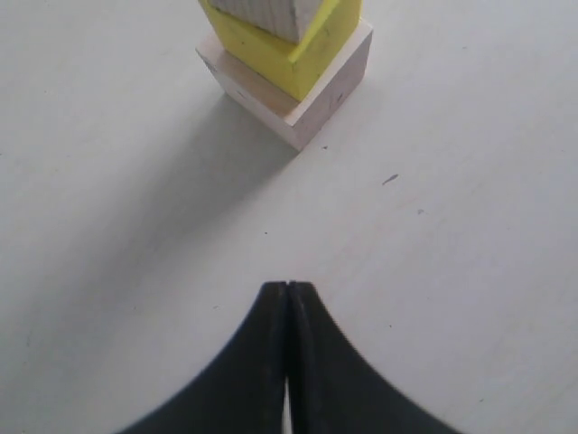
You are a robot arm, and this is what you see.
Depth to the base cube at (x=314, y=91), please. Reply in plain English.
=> The camera depth at the base cube at (x=314, y=91) is 10.7 inches.
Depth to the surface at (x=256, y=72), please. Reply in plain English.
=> The camera depth at the surface at (x=256, y=72) is 10.9 inches.
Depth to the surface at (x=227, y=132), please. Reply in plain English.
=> The camera depth at the surface at (x=227, y=132) is 14.0 inches.
